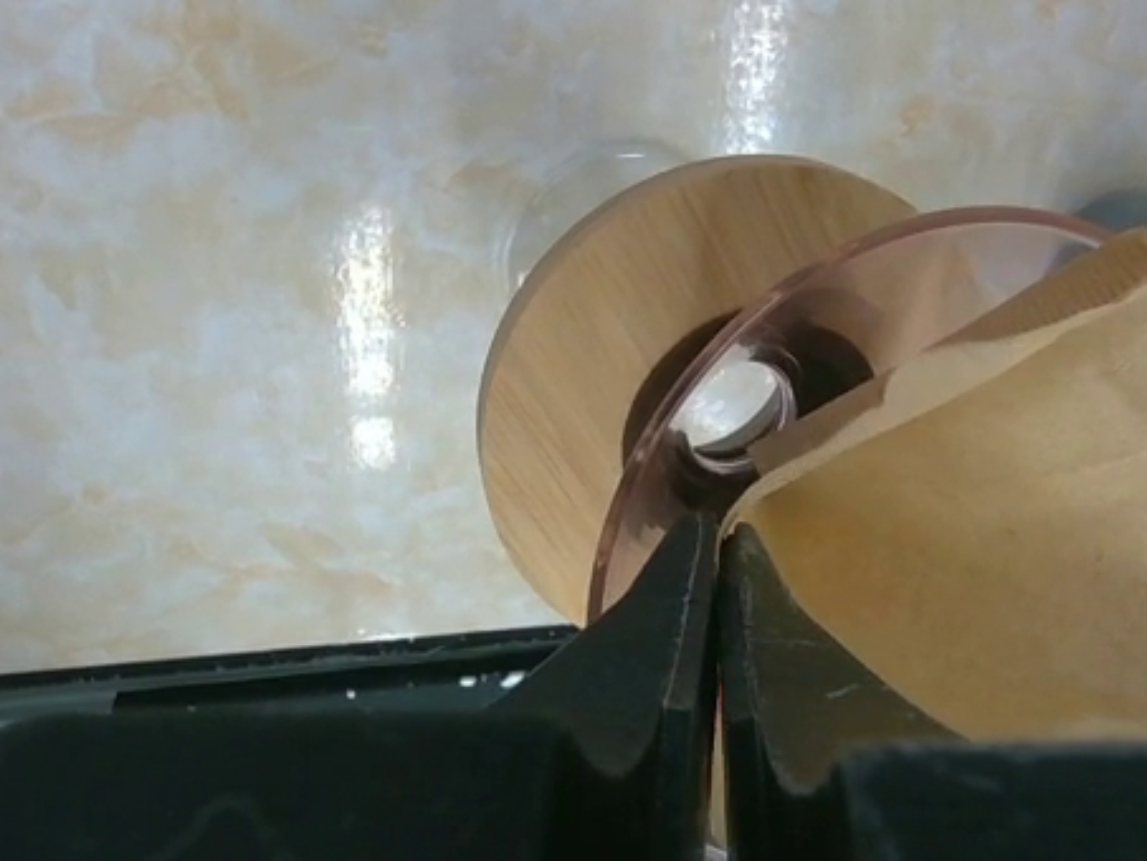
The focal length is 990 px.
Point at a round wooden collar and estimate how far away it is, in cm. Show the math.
Position in the image: (639, 282)
Endpoints: (496, 522), (791, 158)
Size in pixels = √((791 - 496)² + (522 - 158)²) = 469 px
Real size ≈ 9.6 cm
Depth = focal length · real size / size in pixels = 990 · 9.6 / 469 = 20.3 cm
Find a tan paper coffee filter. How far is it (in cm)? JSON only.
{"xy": [1044, 522], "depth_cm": 16.2}
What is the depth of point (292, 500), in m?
0.347
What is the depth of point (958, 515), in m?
0.161
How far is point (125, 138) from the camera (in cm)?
28.5
